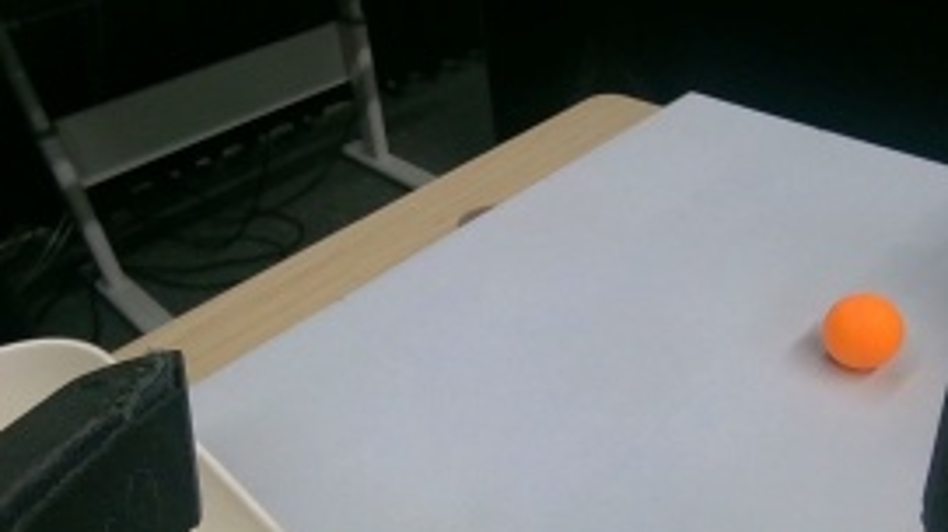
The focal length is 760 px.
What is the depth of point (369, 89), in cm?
188.7
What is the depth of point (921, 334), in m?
0.430
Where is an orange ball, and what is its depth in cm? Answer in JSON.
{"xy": [862, 323], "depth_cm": 38.9}
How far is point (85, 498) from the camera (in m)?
0.065
